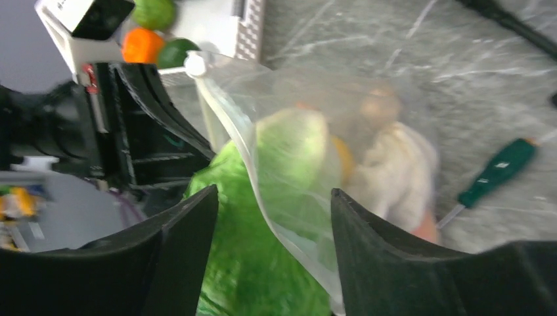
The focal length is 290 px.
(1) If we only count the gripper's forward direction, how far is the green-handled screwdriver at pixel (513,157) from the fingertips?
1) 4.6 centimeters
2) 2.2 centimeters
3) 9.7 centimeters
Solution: 3
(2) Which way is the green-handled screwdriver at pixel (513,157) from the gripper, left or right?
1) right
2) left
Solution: 1
